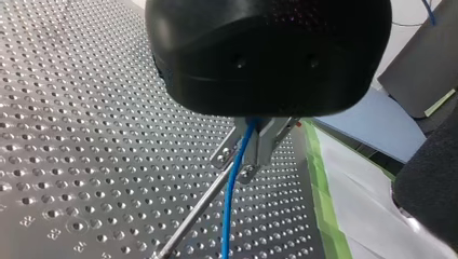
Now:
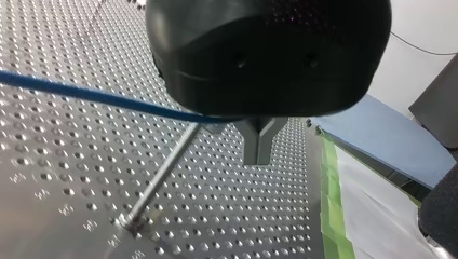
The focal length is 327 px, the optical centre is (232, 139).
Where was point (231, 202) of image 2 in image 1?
[240, 215]
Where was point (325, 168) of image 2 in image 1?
[311, 157]
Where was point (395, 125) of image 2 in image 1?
[367, 99]
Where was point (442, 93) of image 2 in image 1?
[409, 64]
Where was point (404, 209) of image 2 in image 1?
[379, 185]
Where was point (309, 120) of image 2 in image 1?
hidden
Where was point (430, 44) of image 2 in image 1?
[398, 16]
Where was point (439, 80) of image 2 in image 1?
[405, 51]
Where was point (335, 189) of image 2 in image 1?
[322, 178]
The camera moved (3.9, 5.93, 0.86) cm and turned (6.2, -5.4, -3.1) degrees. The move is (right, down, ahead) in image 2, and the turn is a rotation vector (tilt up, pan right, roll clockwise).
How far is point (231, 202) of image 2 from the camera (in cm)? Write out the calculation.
Match in image 1: (240, 215)
Lens distortion: small
Without the rotation = (240, 215) rotated by (-6.2, 5.4, 3.1) degrees = (266, 255)
Shift in y = 255 − 202 = 53 px
Pixels from centre = 255 − 139 = 116 px
Depth = (focal length × move down − pixels from centre × move ahead) / shift = (327 × 5.93 − 116 × 0.86) / 53 = (1939.11 − 99.76) / 53 = 1839.35 / 53 = 34.7 cm
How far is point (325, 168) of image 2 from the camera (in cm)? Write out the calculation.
Match in image 1: (311, 157)
Lens distortion: small
Without the rotation = (311, 157) rotated by (-6.2, 5.4, 3.1) degrees = (344, 199)
Shift in y = 199 − 168 = 31 px
Pixels from centre = 199 − 139 = 60 px
Depth = (focal length × move down − pixels from centre × move ahead) / shift = (327 × 5.93 − 60 × 0.86) / 31 = (1939.11 − 51.6) / 31 = 1887.51 / 31 = 60.9 cm
